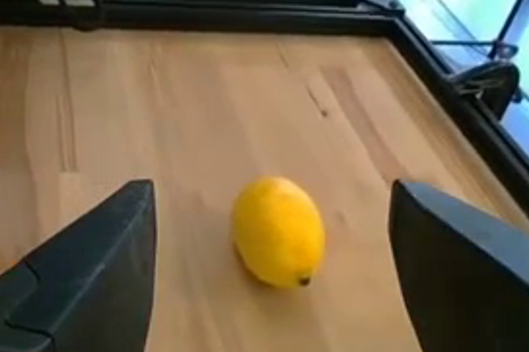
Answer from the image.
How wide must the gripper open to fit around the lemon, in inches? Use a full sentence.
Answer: To fit around the lemon, the fingers should spread 2.0 inches.
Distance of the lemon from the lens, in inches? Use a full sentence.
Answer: The z-distance from the camera to the lemon is 13.4 inches.
